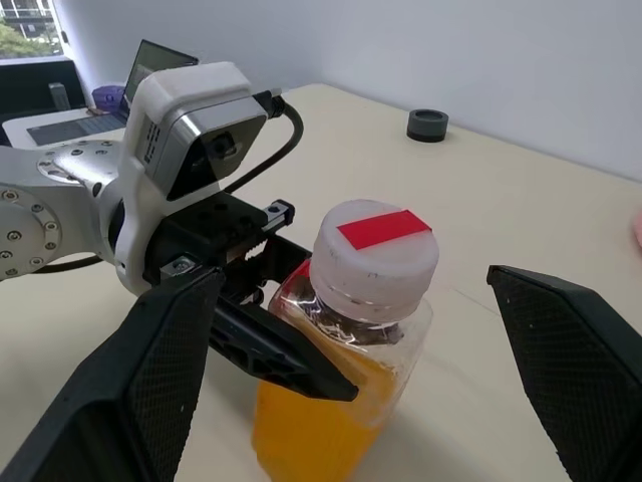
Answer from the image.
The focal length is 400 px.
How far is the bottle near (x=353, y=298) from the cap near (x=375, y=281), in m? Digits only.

0.011

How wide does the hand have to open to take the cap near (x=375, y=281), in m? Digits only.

0.038

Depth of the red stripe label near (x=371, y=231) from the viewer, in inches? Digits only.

5.0

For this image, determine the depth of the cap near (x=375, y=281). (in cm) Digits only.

11.6

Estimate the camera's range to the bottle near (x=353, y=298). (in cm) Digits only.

12.3

